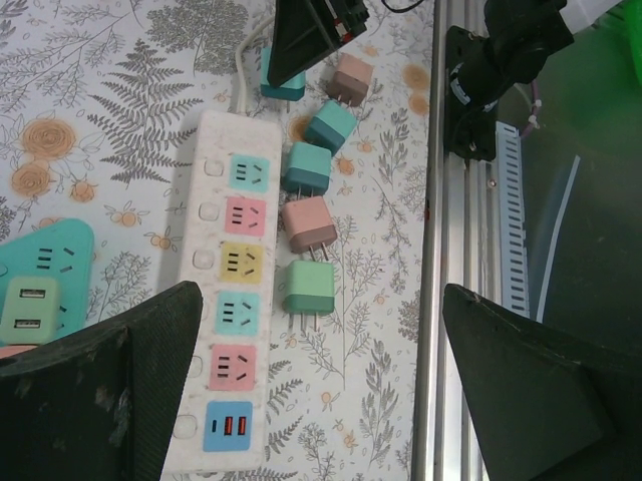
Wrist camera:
In a NumPy image array indexed as img[row, col] with row 0 at the top, is the row index of the teal plug at (286, 93) smaller than that of the teal triangular adaptor at (74, 247)? Answer in JSON. Answer: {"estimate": "yes"}
Passing an item from the spot of the teal triangular adaptor at (74, 247) to the spot of the teal plug at (286, 93), which image direction does it move: left or right? Answer in JSON. Answer: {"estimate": "right"}
If the photo is rotated 90 degrees clockwise, which ends up farther left: the white power strip at (226, 291) or the teal plug at (286, 93)? Answer in JSON. Answer: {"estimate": "the white power strip"}
If the arm carries something sideways from the white power strip at (226, 291) to the teal triangular adaptor at (74, 247), which direction does it move across the picture, right or left? Answer in JSON. Answer: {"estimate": "left"}
